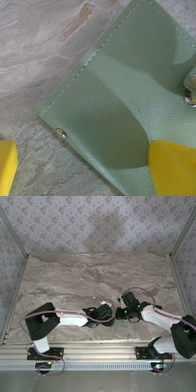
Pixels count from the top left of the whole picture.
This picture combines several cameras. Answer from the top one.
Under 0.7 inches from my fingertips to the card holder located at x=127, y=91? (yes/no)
No.
